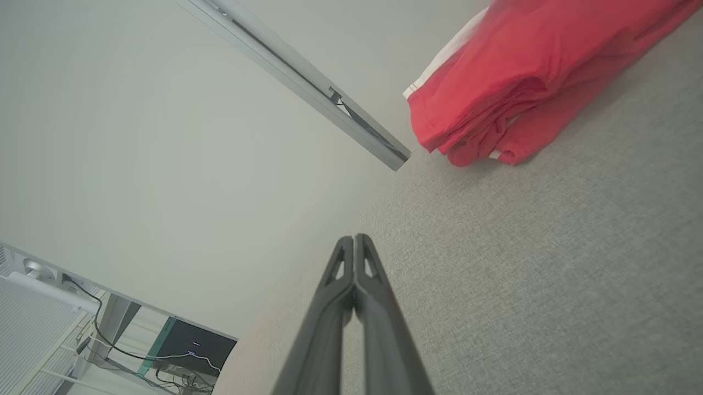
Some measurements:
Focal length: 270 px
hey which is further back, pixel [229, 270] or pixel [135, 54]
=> pixel [229, 270]
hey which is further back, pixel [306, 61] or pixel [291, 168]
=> pixel [291, 168]
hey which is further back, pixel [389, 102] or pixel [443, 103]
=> pixel [389, 102]
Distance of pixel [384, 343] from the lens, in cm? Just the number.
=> 6.2
